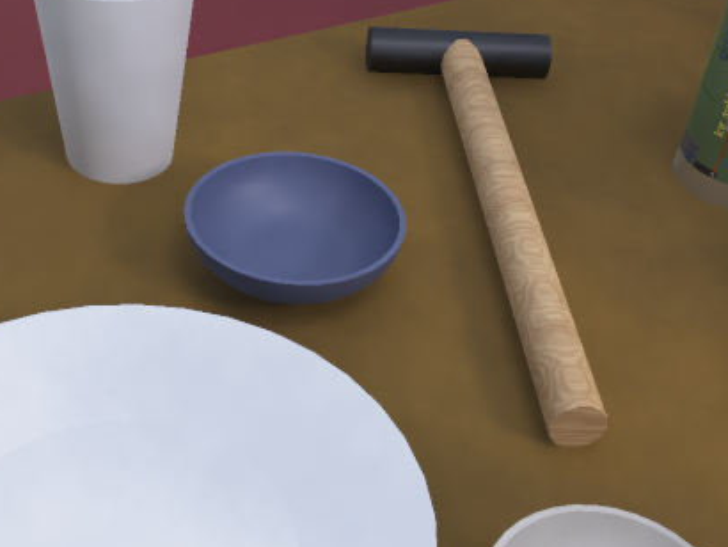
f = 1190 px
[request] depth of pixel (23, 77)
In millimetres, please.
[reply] 1964mm
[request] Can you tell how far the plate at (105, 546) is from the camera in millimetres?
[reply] 432mm
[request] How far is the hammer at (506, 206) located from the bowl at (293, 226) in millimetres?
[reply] 107mm
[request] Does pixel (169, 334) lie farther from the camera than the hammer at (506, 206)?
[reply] nope
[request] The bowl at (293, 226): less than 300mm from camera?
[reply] nope
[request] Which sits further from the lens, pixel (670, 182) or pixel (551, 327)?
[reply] pixel (670, 182)
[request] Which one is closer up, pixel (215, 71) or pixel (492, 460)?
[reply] pixel (492, 460)
